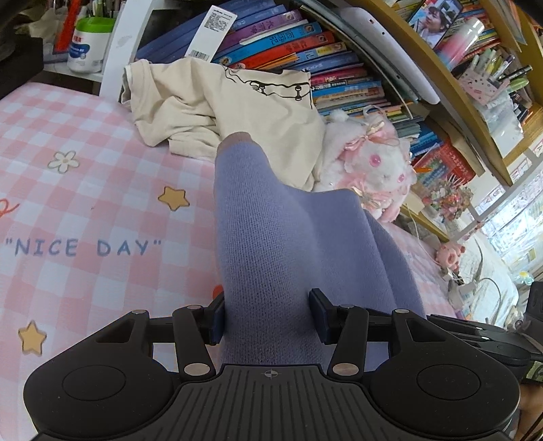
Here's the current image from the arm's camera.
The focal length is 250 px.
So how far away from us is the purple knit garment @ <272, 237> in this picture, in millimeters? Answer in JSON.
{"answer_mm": 138}
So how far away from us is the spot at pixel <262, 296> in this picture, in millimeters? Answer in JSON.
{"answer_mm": 123}
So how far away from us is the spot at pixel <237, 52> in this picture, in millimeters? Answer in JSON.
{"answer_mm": 335}
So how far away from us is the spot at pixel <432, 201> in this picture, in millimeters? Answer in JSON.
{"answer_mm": 582}
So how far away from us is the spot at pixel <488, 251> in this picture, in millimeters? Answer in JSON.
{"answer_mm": 1109}
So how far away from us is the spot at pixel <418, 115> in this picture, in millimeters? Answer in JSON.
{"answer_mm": 450}
